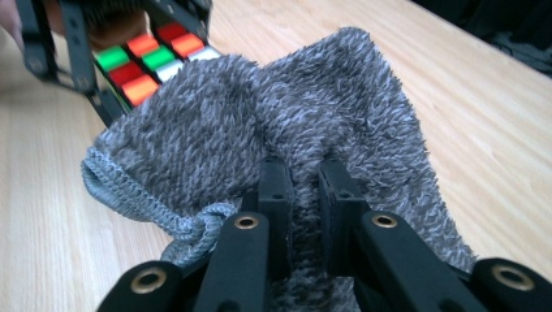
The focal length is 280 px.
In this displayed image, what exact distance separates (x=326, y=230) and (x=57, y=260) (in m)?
0.201

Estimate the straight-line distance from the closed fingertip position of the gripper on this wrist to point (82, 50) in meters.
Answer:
0.142

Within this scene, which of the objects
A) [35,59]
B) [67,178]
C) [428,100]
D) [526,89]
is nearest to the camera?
[35,59]

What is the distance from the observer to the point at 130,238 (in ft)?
0.664

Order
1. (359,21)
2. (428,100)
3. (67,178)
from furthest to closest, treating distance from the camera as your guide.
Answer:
(359,21) → (428,100) → (67,178)

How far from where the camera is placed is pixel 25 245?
196 mm

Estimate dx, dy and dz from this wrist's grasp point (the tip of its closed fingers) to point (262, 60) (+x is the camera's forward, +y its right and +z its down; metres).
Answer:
(0.239, -0.025, -0.125)

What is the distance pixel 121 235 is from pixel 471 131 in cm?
33.8

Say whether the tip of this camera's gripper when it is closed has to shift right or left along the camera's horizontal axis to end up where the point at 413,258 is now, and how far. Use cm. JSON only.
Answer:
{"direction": "right", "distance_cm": 1.9}

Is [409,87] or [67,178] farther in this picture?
[409,87]

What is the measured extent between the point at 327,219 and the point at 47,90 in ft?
1.129

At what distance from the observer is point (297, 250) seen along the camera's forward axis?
3.49 inches

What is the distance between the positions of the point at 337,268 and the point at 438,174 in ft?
0.718

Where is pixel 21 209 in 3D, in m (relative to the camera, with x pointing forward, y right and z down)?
(0.211, -0.191, 0.041)

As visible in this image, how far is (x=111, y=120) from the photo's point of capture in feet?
0.515

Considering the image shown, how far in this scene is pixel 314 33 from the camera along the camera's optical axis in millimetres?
400

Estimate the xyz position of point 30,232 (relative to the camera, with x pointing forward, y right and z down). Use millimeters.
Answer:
(201, -175, 55)

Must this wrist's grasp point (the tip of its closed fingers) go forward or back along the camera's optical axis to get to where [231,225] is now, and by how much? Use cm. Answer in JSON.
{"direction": "back", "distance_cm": 4.5}

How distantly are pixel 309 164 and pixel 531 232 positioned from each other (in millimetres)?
238

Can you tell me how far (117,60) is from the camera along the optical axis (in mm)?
164

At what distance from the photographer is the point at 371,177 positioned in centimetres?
11.1

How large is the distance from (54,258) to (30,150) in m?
0.112

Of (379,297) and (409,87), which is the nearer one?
(379,297)

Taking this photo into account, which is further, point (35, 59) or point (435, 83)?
point (435, 83)

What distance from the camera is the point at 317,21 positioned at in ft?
1.384

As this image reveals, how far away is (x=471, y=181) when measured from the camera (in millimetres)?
251

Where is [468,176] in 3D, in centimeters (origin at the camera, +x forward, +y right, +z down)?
(25.5, 17.5, 1.9)
